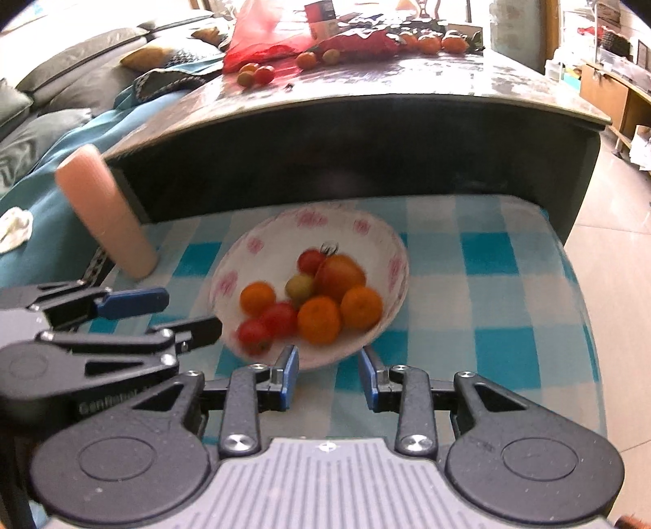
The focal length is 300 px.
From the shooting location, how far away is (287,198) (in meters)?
0.36

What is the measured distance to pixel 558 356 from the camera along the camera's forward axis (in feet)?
0.64

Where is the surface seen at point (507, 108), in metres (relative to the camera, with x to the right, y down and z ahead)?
(0.169, -0.163, 0.212)

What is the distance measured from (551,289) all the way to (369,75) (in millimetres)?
298

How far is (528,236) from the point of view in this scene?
271 millimetres

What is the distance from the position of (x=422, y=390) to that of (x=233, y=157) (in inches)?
12.72

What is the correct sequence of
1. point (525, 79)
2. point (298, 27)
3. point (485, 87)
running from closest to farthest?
point (485, 87) < point (525, 79) < point (298, 27)

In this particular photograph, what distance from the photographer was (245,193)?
36.4 cm

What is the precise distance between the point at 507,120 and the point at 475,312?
0.630 feet

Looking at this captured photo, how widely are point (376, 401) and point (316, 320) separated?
0.14 meters

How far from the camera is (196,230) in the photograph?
1.287 ft

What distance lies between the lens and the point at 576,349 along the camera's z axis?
0.626 feet

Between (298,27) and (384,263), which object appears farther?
(298,27)

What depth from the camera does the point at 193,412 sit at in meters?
0.07

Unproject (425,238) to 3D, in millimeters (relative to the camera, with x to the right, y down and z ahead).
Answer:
(102, -46, 300)

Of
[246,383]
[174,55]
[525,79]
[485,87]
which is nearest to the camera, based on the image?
[246,383]

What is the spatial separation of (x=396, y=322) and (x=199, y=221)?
311 mm

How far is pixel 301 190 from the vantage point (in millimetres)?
351

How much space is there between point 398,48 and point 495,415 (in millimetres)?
492

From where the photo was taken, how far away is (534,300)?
230mm

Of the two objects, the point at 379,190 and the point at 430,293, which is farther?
the point at 379,190

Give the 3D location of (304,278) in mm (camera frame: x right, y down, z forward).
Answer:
(-19, -4, 264)

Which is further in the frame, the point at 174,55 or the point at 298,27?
the point at 174,55
